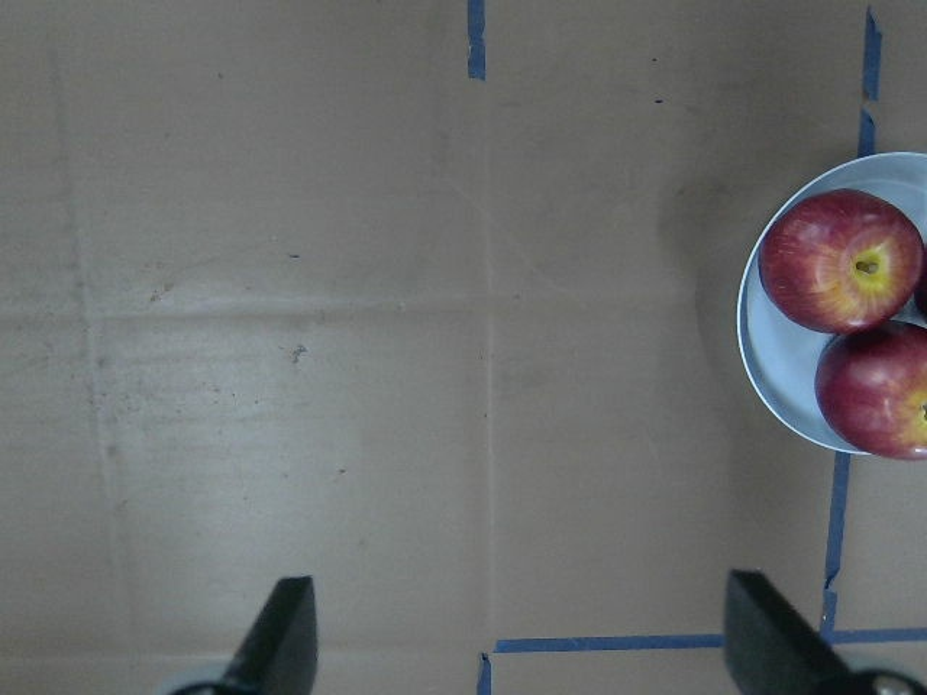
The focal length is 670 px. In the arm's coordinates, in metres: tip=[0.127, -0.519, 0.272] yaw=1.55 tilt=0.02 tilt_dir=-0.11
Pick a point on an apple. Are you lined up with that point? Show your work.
Apple: pixel (842, 259)
Spot straight below the gripper: (487, 392)
Error right in the image ≈ 0.182 m
Error up in the image ≈ 0.081 m
Image right, in the arm's axes = (cos(yaw), sin(yaw)) = (cos(1.55), sin(1.55)) = (0.021, 1.000)
Image up, in the arm's axes = (-sin(yaw), cos(yaw)) = (-1.000, 0.021)
Move = error right × image right + error up × image up = 0.182 × (0.021, 1.000) + 0.081 × (-1.000, 0.021) = (-0.077, 0.184) m
Target = tip + move = (0.127, -0.519) + (-0.077, 0.184) = (0.050, -0.335) m
Distance to move = √((-0.077)² + 0.184²) = 0.199 m
Lined up (within 0.02 m)? 0.199 ≥ 0.02, so no
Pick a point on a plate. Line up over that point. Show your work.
Plate: pixel (779, 351)
Spot straight below the gripper: (487, 392)
Error right in the image ≈ 0.181 m
Error up in the image ≈ 0.025 m
Image right, in the arm's axes = (cos(yaw), sin(yaw)) = (cos(1.55), sin(1.55)) = (0.021, 1.000)
Image up, in the arm's axes = (-sin(yaw), cos(yaw)) = (-1.000, 0.021)
Move = error right × image right + error up × image up = 0.181 × (0.021, 1.000) + 0.025 × (-1.000, 0.021) = (-0.021, 0.182) m
Target = tip + move = (0.127, -0.519) + (-0.021, 0.182) = (0.106, -0.337) m
Distance to move = √((-0.021)² + 0.182²) = 0.183 m
Already lined up (within 0.02 m)? 0.183 ≥ 0.02, so no
